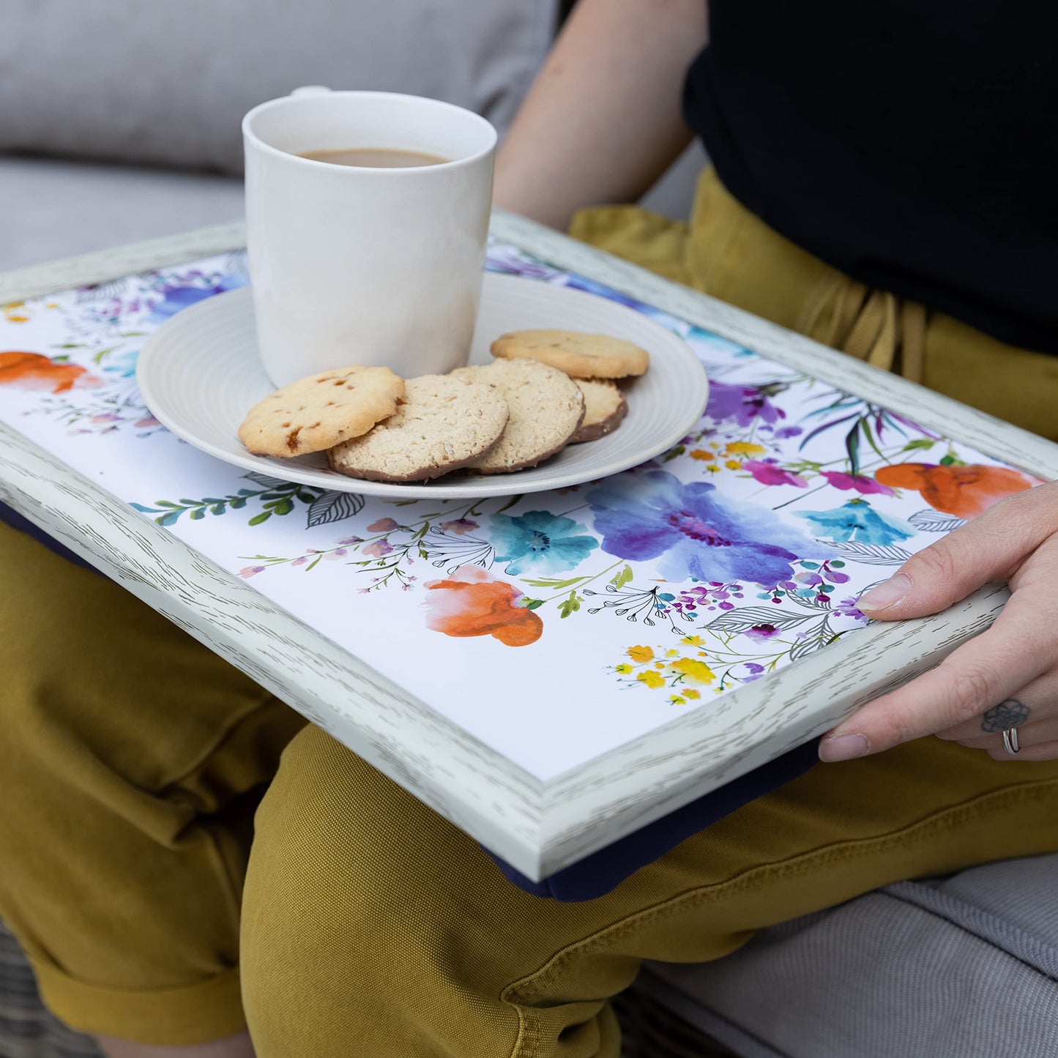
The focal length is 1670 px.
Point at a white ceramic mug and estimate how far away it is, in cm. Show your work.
Position in the image: (365, 232)
Endpoints: (363, 363), (367, 92)
Apparent size = √((367 - 363)² + (363 - 92)²) = 271 px
Actual size ≈ 9.7 cm
Depth = focal length × actual size / apparent size = 1670 × 9.7 / 271 = 59.8 cm
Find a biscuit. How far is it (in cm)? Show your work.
Position in the image: (427, 432)
Endpoints: (337, 470), (503, 398)
Apparent size = √((503 - 337)² + (470 - 398)²) = 181 px
Actual size ≈ 6.0 cm
Depth = focal length × actual size / apparent size = 1670 × 6.0 / 181 = 55.4 cm
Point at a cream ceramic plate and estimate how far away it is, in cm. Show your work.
Position in the image: (234, 380)
Endpoints: (137, 380), (708, 392)
Apparent size = √((708 - 137)² + (392 - 380)²) = 571 px
Actual size ≈ 21.4 cm
Depth = focal length × actual size / apparent size = 1670 × 21.4 / 571 = 62.6 cm
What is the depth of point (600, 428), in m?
0.60
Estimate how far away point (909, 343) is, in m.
0.75
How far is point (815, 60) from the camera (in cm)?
76.6
